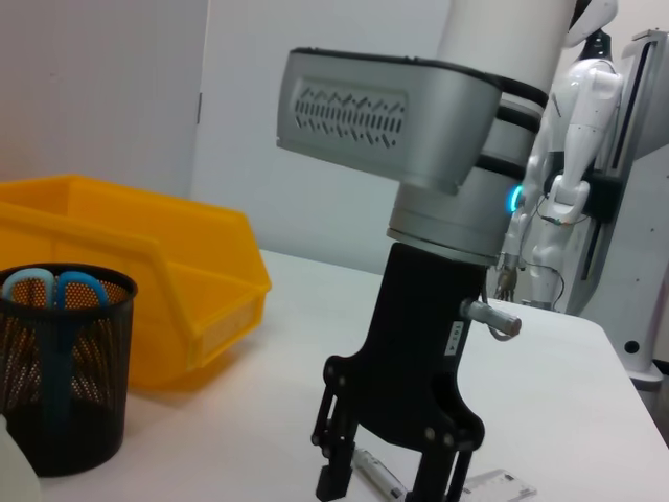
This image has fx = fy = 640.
Input: In this picture, how far from the camera is the surface at (106, 277)?
Output: About 41.3 centimetres
Input: When you look at this picture and think about how far things are from the camera, which would you say is nearer, the surface at (666, 192) or the scissors seen at (55, 288)?
Output: The scissors seen at (55, 288)
Input: Can you tell how far the surface at (151, 97) is from the camera?
Output: About 79.1 centimetres
Input: Say which is nearer to the lens: the surface at (520, 267) or the surface at (652, 400).
Output: The surface at (652, 400)
Input: What is the distance between the camera and the surface at (49, 117)?
Output: About 61.2 centimetres
Input: What's the spatial distance between the surface at (106, 277) and the scissors seen at (55, 288)?
Output: About 6.2 centimetres
Input: depth of the surface at (294, 267)
Output: About 86.1 centimetres
